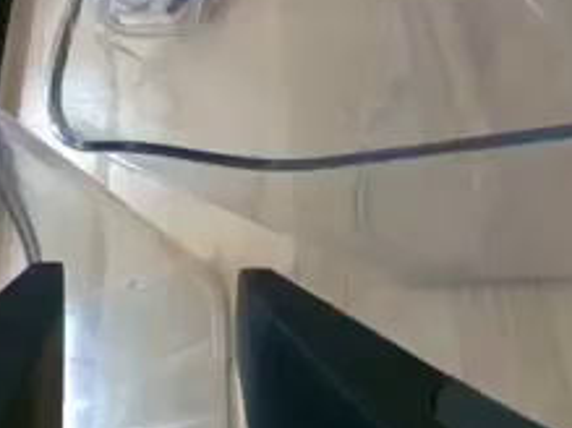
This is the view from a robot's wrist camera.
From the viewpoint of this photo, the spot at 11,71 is 44.1 cm away.
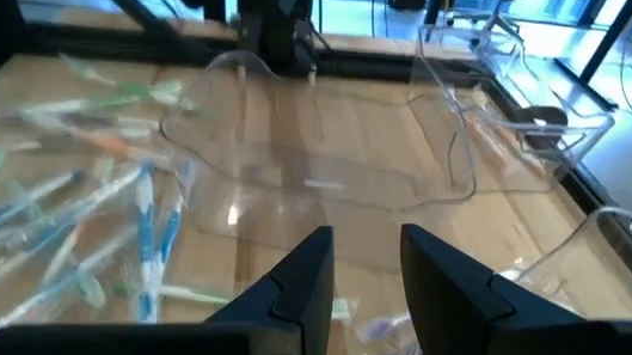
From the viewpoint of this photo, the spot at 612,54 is 339.1 cm away.
